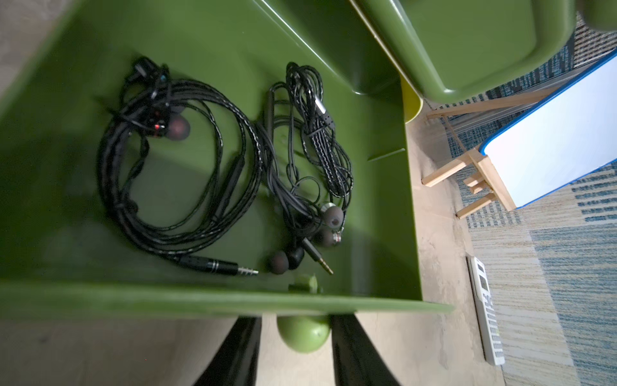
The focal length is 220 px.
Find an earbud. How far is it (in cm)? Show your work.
Position in the image: (333, 215)
Opposite edges: (321, 208), (342, 222)
Size in the image = sqrt((342 - 321)^2 + (222 - 208)^2) = 25 px
Physical size: about 1.4 cm
Depth = focal length * physical size / size in the image = 220 * 1.4 / 25 = 12.3 cm
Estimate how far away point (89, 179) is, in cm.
7.7
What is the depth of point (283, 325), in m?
0.08
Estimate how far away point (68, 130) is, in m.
0.07
